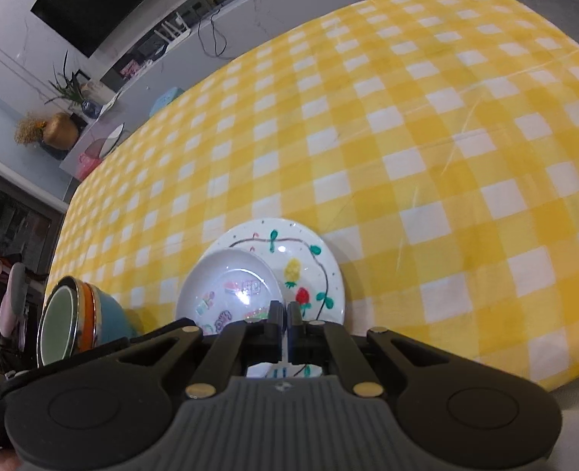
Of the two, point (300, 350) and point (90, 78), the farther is point (90, 78).
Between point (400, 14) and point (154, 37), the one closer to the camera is point (400, 14).
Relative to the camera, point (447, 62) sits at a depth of twenty-three centimetres.
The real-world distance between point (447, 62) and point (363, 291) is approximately twenty-five centimetres.
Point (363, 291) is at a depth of nineteen centimetres.
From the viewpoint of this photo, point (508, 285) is fourteen centimetres away.
